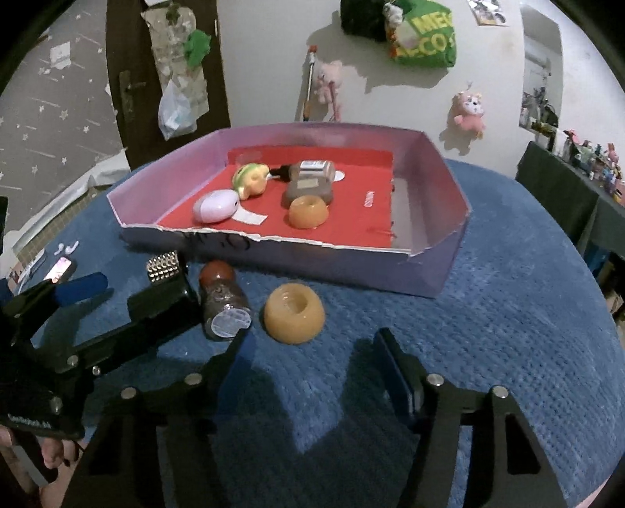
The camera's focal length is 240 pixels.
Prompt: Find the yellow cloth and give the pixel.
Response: I can't see the yellow cloth here.

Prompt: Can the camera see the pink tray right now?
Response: Yep.

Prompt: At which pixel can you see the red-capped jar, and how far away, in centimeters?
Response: (222, 301), 12.8 centimetres

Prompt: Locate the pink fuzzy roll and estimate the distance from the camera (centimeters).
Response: This image doesn't seem to have a pink fuzzy roll in it.

